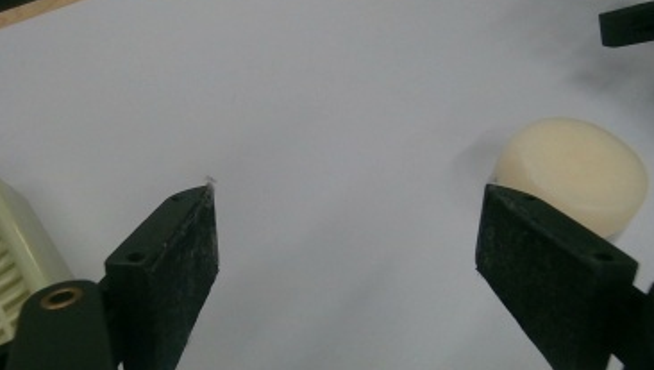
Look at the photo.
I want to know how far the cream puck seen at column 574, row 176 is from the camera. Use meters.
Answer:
0.187
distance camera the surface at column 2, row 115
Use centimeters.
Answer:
24.9
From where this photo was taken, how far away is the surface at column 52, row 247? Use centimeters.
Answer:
18.8
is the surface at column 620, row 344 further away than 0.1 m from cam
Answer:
No.
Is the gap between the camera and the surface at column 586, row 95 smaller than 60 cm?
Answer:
Yes.
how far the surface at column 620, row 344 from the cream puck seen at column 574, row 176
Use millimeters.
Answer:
140
